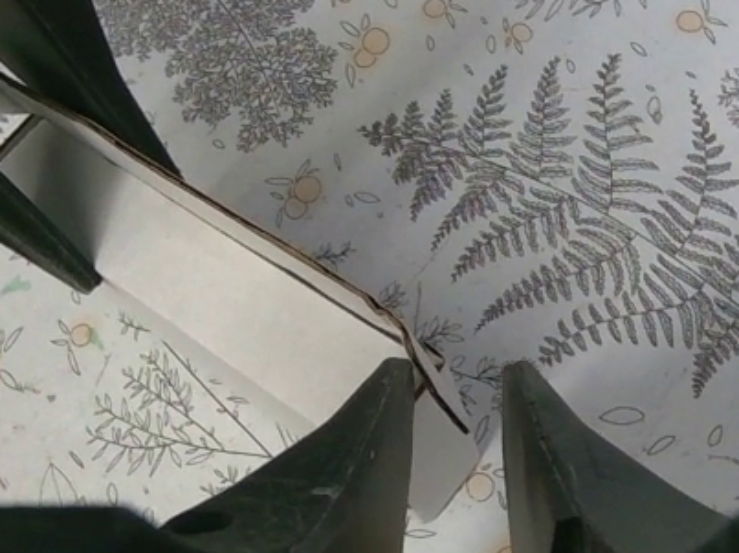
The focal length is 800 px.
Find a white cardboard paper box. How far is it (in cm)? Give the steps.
Position in the image: (266, 310)
Edges: (169, 325), (246, 222)
Size in the image = √((246 - 169)² + (325 - 222)²) = 129 px
Actual size ≈ 2.9 cm
Distance from the camera = focal length · actual size / size in the image = 800 · 2.9 / 129 = 18.0 cm
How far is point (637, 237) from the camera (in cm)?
24.4
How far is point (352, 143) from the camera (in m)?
0.274
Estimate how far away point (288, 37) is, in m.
0.293
